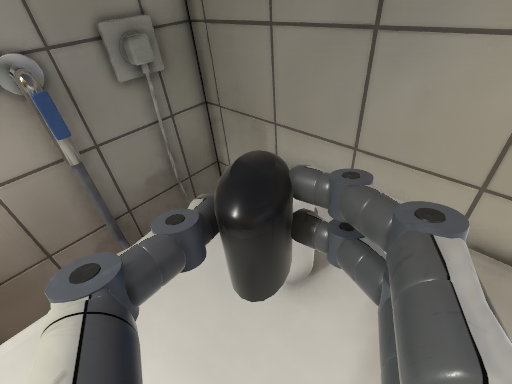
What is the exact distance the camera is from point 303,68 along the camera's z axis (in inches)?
14.82

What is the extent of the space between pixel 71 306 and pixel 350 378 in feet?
0.825

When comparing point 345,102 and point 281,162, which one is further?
point 345,102

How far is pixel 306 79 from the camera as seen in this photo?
1.253 ft

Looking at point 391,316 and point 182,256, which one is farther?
point 182,256

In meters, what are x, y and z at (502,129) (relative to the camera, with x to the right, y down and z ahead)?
(0.236, -0.060, 0.259)

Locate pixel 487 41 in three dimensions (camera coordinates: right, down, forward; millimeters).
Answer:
(202, -131, 236)

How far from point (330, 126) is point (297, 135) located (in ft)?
0.219

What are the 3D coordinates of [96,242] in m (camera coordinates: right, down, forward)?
(-0.310, 0.098, 0.526)

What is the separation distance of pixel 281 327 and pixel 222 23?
1.480 ft

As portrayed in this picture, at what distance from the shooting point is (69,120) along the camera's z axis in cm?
41.6

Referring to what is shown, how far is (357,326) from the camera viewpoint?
27.0 centimetres

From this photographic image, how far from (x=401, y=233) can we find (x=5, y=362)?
385 millimetres

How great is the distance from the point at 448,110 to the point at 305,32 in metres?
0.194

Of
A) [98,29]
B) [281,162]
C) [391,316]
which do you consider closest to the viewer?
[391,316]

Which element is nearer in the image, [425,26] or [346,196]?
[346,196]

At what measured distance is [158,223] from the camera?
0.338ft

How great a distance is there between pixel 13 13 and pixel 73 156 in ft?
0.593

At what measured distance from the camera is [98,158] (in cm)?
46.8

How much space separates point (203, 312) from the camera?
0.294 metres

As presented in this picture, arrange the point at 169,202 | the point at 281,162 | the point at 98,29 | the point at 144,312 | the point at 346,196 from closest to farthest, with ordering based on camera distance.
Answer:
1. the point at 346,196
2. the point at 281,162
3. the point at 144,312
4. the point at 98,29
5. the point at 169,202

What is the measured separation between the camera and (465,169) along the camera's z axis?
0.299 m

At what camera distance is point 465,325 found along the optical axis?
0.043m
